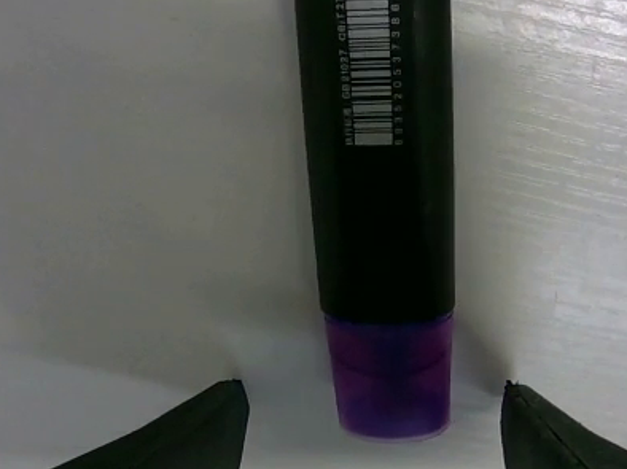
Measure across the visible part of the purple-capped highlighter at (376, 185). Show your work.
True size ≈ 2.6 cm
Edges: (310, 188), (452, 183)
Size in pixels = √((452 − 310)² + (188 − 183)²) = 142 px
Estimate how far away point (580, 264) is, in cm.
13.6
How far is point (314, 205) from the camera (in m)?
0.12
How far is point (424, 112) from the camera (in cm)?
10.7
